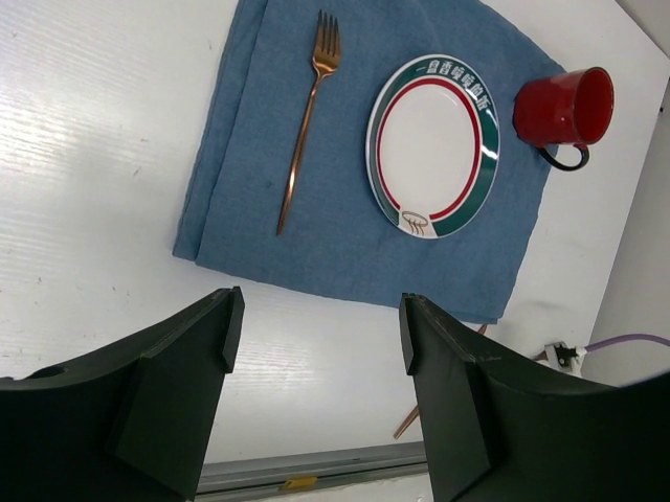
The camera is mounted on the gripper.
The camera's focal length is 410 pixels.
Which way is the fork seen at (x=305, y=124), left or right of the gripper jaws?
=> left
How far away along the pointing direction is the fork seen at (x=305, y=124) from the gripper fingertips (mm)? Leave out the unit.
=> 260
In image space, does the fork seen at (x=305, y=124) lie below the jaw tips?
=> no
